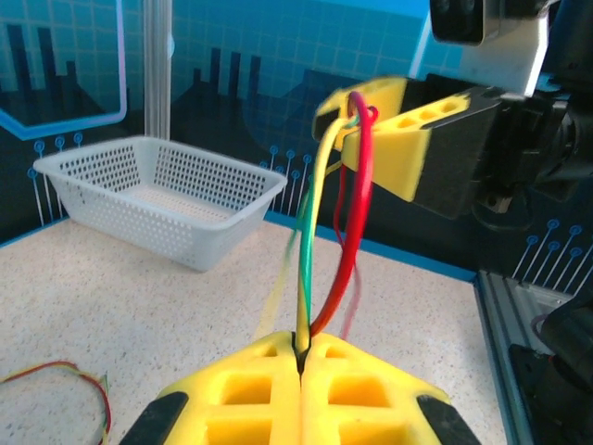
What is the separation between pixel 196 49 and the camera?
71.2cm

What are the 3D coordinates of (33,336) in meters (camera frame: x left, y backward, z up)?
(0.292, -0.397, -0.128)

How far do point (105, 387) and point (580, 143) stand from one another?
1.464 feet

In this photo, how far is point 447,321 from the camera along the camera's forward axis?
0.541 m

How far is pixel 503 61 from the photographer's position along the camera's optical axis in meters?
0.192

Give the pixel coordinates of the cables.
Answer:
(351, 233)

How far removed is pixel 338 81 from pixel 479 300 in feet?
1.516

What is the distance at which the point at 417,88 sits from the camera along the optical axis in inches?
8.60

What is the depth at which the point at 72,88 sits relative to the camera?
1.936 feet

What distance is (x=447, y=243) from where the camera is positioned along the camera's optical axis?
704mm

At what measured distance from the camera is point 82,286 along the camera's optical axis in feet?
1.573

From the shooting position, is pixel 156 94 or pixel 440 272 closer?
pixel 440 272

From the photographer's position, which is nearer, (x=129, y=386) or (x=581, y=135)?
(x=581, y=135)

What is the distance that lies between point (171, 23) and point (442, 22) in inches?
26.14

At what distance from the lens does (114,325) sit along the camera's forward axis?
430 millimetres

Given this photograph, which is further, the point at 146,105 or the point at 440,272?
the point at 146,105

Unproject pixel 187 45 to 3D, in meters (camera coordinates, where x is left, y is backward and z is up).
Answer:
(0.217, -0.715, 0.351)

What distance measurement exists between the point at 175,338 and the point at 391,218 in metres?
0.468
